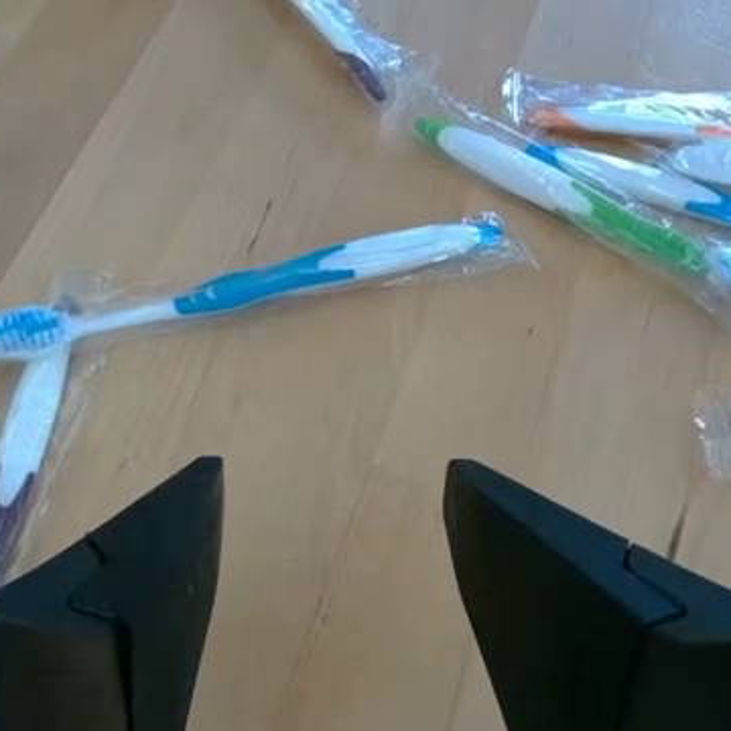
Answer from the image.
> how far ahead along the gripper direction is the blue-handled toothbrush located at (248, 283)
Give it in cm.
11.7 centimeters ahead.
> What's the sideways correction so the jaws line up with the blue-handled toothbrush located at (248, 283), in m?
0.018 meters left, roughly.
